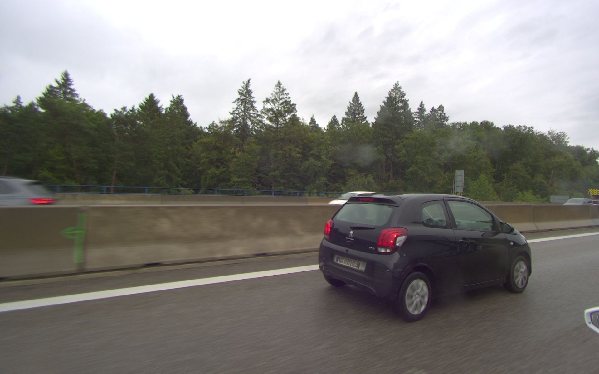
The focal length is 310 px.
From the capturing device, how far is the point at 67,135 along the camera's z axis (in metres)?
33.9

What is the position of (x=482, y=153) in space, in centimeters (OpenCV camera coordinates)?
(4431, -853, 7541)

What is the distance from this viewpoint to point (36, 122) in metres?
33.5

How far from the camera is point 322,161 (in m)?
56.4

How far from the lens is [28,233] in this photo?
458 cm

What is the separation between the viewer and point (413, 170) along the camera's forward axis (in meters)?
69.8

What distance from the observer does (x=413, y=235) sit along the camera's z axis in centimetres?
363

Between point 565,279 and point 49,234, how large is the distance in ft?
28.1

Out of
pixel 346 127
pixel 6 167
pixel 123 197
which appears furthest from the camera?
pixel 346 127

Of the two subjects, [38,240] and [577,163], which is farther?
[577,163]

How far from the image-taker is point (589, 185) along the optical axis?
49859 mm

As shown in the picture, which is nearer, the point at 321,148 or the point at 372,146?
the point at 321,148

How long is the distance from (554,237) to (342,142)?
63.5 metres

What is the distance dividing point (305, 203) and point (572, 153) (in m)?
50.8

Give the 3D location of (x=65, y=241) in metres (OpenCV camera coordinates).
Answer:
(-3.68, 0.79, 4.79)

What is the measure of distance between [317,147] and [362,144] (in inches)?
671

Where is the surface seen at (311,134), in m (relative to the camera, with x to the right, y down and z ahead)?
(2.03, -11.29, 66.30)

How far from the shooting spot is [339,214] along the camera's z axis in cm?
308

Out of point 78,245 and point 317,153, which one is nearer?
point 78,245

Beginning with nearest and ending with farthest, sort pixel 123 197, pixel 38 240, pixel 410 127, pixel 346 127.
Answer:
1. pixel 38 240
2. pixel 123 197
3. pixel 346 127
4. pixel 410 127

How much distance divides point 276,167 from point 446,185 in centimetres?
4760

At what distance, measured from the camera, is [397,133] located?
3054 inches

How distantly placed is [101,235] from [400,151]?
68173 mm
